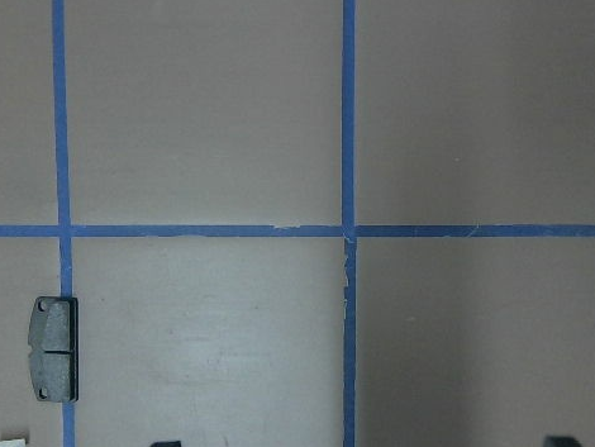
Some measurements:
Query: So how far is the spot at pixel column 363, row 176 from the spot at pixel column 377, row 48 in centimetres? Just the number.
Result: 10.5
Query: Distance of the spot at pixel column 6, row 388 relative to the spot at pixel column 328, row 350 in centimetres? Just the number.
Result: 27.8
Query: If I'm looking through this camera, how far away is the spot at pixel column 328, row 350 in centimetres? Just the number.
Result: 49.5
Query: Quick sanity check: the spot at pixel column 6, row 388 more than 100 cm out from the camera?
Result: No
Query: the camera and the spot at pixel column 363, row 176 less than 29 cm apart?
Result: No
